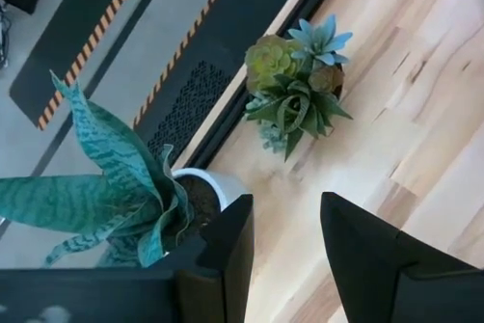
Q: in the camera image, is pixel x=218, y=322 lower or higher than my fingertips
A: In the camera image, pixel x=218, y=322 appears lower than the fingertips.
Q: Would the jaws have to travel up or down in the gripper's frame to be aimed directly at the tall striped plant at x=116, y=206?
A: Move the gripper down.
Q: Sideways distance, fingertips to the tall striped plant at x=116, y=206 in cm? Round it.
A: Just about 14 cm left.
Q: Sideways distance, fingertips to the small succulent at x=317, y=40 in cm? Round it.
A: Just about 5 cm right.
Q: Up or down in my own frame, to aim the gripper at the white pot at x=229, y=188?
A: Go down.
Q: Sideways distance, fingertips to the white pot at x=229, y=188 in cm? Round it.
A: Just about 4 cm left.
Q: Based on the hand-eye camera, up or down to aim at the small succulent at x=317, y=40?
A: Up, in the image.
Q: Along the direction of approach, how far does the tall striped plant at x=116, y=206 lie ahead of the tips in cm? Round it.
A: Around 15 cm to go.
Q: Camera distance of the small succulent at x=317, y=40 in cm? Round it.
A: 29 cm or so.
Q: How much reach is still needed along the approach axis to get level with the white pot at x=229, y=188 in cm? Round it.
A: About 22 cm.
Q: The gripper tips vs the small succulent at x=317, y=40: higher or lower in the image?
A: In the image, the gripper tips appear lower than the small succulent at x=317, y=40.
